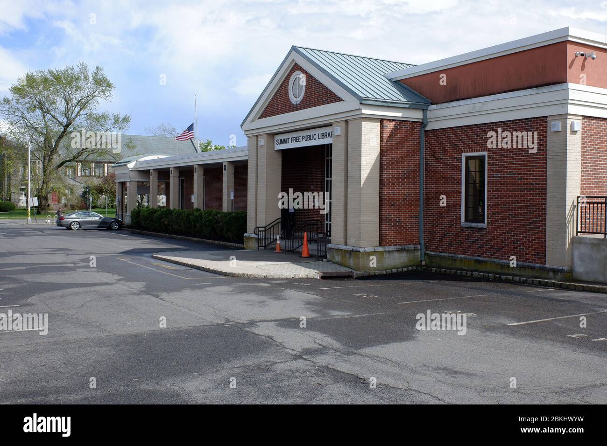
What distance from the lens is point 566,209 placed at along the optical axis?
14117mm

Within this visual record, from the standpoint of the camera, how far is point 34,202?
55938 mm

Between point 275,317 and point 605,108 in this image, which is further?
point 605,108

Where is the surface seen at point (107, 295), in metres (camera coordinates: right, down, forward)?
(-4.28, 1.57, 12.36)

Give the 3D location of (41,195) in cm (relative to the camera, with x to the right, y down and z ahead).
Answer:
(-2980, -310, 6444)

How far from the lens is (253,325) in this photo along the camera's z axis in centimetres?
947

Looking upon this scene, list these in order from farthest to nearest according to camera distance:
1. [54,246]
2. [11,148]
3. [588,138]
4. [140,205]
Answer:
1. [11,148]
2. [140,205]
3. [54,246]
4. [588,138]

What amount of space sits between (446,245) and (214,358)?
11.6m

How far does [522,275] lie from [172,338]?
10.2 meters

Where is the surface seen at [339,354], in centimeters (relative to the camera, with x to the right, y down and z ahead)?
(49, 179, 774)

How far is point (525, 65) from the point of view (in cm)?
1513

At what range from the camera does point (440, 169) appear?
17672mm

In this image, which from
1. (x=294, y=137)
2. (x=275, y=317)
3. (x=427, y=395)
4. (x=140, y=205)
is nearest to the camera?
(x=427, y=395)

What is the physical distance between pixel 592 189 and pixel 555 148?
5.18ft

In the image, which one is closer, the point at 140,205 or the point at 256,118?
the point at 256,118

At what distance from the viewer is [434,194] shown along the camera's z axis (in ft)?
58.5

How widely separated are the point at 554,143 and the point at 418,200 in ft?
16.0

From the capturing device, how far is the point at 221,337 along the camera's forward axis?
8562 mm

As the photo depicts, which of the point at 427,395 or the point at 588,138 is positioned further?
the point at 588,138

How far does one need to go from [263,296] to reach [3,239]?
22052 millimetres

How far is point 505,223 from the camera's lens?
51.4 feet

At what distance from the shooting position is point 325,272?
633 inches

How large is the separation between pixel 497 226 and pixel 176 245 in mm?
15518
